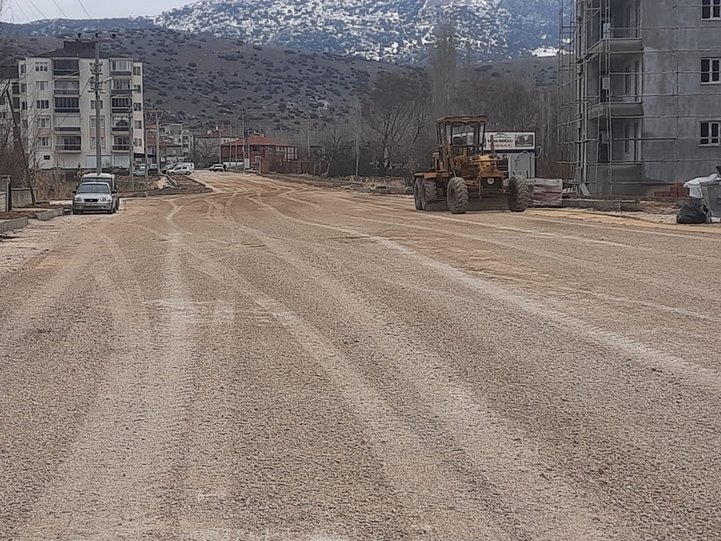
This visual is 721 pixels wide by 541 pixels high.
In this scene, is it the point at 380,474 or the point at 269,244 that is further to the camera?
the point at 269,244

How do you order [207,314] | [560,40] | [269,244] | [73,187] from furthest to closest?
1. [73,187]
2. [560,40]
3. [269,244]
4. [207,314]

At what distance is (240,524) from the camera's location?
4.71m

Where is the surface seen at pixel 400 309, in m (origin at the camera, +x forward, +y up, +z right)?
(10.90, -0.45, 0.47)

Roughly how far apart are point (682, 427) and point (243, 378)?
3.43 m

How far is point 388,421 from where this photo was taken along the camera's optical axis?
644cm

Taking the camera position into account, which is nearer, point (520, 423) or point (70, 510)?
point (70, 510)

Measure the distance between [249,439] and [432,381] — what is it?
1.95 metres

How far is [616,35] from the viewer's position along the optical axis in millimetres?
47156

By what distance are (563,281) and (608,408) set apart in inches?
253

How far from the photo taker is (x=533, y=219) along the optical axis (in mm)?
26672

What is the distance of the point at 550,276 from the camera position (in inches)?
534

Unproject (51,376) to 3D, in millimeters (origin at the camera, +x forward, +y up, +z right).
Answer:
(7863, -883, -2580)

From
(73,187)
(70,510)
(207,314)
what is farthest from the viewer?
(73,187)

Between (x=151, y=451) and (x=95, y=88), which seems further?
(x=95, y=88)

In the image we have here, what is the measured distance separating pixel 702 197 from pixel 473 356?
63.4 feet

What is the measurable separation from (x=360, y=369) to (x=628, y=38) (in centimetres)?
4078

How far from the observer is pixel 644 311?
10.4 meters

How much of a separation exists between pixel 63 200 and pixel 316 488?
46.2 metres

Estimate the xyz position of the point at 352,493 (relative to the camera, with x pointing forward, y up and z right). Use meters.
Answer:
(5.11, -1.21, -0.05)

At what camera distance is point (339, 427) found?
630 centimetres

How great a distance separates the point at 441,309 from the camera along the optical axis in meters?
10.8

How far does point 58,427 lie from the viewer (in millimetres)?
6383
